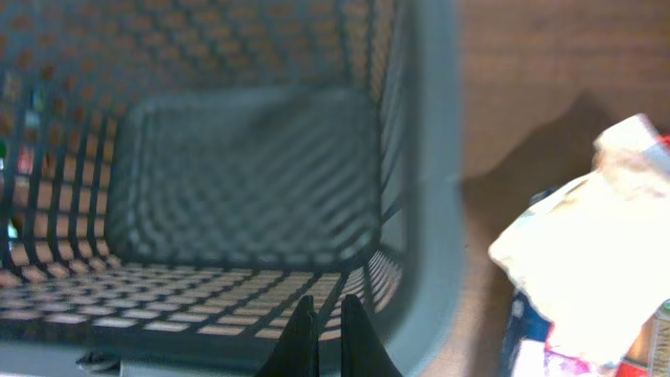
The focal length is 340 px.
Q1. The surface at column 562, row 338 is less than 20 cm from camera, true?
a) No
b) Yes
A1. a) No

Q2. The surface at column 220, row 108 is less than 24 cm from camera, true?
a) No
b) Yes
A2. a) No

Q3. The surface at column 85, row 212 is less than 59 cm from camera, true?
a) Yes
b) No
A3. a) Yes

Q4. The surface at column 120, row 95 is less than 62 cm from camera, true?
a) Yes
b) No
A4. a) Yes

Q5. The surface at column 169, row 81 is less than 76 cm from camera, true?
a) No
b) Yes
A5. b) Yes

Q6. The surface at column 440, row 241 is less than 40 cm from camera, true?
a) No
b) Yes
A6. b) Yes

